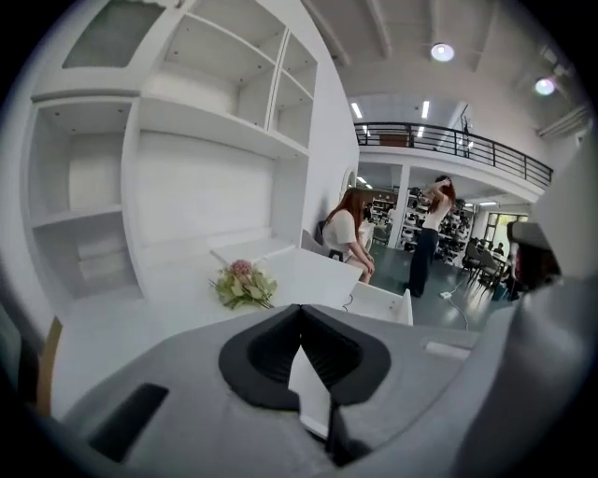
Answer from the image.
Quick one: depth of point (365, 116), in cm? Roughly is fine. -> The camera is 368 cm from point (365, 116).
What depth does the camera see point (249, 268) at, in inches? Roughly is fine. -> Approximately 15 in.
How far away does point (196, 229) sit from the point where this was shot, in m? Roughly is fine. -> 0.54 m.
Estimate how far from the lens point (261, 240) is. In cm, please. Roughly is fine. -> It's roughly 81 cm from the lens.
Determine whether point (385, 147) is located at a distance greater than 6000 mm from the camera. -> No.
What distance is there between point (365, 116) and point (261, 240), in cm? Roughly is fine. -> The distance is about 565 cm.
